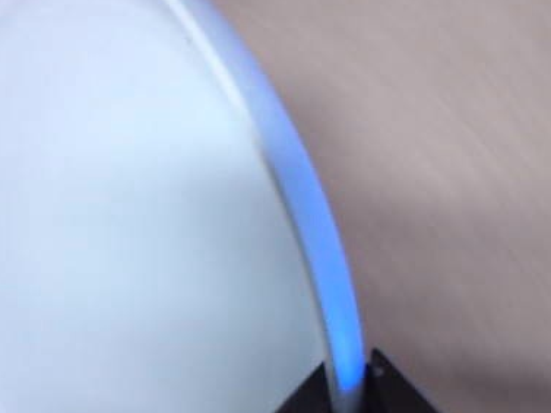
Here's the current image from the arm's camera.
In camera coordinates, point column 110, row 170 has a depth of 174 mm.
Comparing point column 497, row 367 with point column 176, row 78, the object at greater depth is point column 497, row 367.
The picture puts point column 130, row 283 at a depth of 181 mm.
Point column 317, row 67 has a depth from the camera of 324 mm.
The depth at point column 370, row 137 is 296 mm.
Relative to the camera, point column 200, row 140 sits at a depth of 148 mm.
